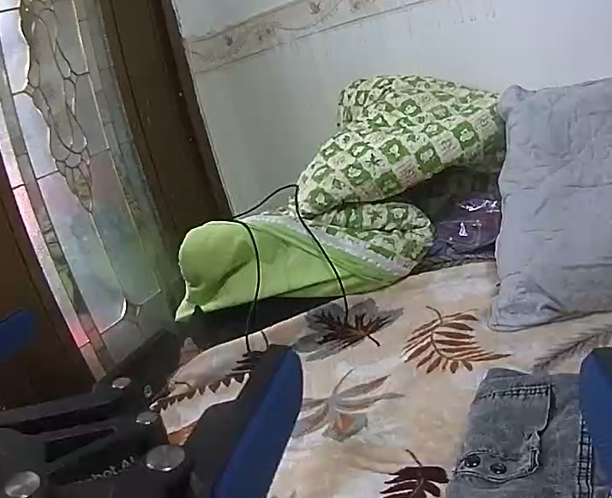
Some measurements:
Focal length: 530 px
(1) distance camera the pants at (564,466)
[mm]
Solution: approx. 379 mm
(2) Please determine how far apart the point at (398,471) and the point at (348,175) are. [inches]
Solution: approx. 19.9 in
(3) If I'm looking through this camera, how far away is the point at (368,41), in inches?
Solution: approx. 45.7 in
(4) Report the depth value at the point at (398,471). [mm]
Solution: approx. 507 mm
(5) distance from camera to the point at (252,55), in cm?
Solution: approx. 135.9 cm
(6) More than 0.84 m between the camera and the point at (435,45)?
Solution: yes
